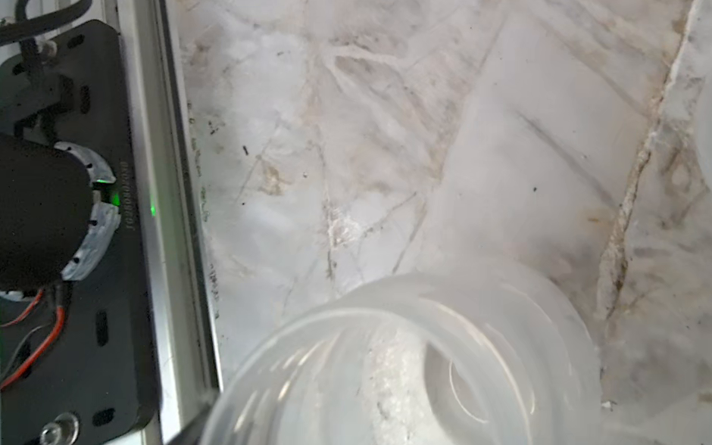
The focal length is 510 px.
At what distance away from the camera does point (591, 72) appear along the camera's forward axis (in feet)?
0.665

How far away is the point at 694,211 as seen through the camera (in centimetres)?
17.9

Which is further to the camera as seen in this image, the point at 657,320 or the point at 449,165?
the point at 449,165

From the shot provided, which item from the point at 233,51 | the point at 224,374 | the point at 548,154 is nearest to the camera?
the point at 548,154

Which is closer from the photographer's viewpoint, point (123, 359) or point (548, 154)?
point (548, 154)

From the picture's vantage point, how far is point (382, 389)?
0.227m

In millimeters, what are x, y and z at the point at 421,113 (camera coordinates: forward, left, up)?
(236, -31, 48)

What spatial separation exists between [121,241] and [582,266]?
0.704ft

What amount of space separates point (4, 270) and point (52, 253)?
16mm

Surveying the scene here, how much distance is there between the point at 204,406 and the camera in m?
0.263

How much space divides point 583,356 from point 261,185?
16.5 centimetres

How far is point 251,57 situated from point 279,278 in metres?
0.109

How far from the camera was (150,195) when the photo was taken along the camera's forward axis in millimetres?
290

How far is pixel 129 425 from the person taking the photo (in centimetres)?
26.4

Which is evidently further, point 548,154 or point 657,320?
point 548,154

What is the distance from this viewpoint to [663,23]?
0.191m

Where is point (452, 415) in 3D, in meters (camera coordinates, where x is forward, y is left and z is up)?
(0.213, -0.041, -0.071)

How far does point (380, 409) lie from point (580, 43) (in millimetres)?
170

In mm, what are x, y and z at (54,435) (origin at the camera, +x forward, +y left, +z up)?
(275, 120, -80)

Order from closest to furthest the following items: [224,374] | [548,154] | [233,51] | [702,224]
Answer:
[702,224] → [548,154] → [224,374] → [233,51]

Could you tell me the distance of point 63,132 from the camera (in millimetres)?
306

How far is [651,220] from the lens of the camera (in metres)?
0.186

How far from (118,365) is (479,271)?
16.4 cm
